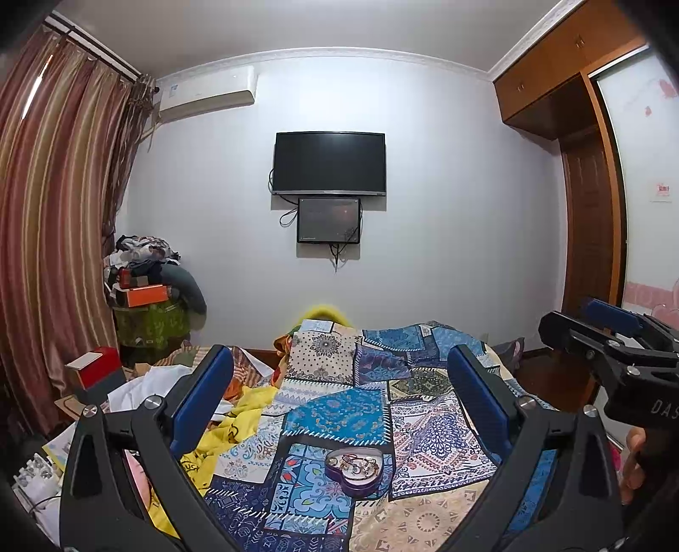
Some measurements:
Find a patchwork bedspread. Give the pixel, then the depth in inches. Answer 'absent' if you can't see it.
column 335, row 414, 20.5 inches
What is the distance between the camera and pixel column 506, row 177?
Somewhere near 65.9 inches.
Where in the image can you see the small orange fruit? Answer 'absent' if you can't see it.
absent
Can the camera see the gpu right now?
nope
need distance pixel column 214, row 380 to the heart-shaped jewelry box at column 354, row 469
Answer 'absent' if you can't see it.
I get 14.5 inches.
